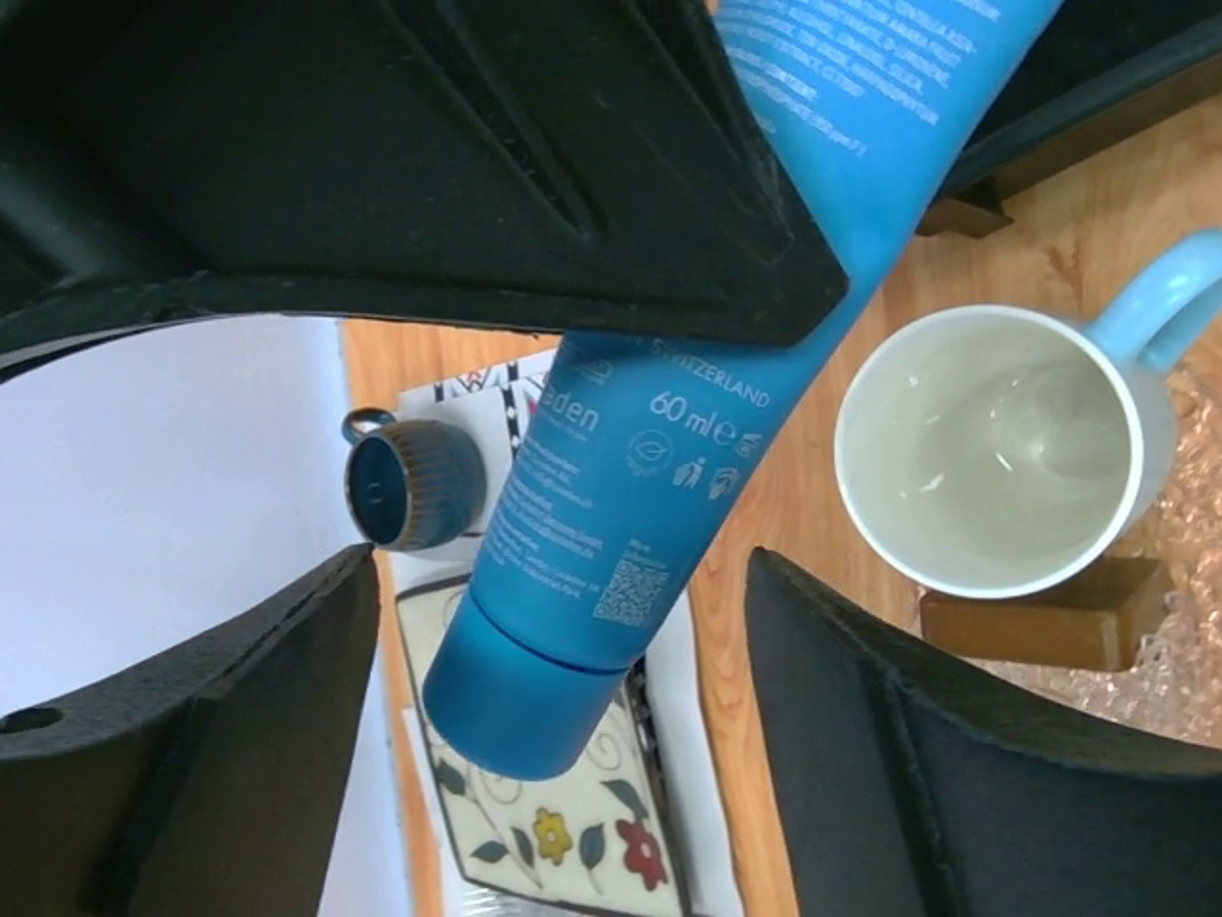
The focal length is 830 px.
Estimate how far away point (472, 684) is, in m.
0.121
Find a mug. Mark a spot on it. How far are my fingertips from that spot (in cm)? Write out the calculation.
Where the fingertips would meet: at (560, 563), depth ≈ 14.9 cm
Mug: at (415, 469), depth ≈ 50.6 cm
Ahead = object depth - fingertip depth = 50.6 - 14.9 = 35.7 cm
Right of the fingertips ≈ -9.2 cm
Down from the fingertips ≈ -1.6 cm
Straight-line distance = √(ahead² + right² + down²) = √(35.7² + (-9.2)² + (-1.6)²) = 36.9 cm
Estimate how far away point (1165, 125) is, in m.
0.277
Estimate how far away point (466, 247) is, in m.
0.083
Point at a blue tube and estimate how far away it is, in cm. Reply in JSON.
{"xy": [871, 75], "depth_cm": 9.4}
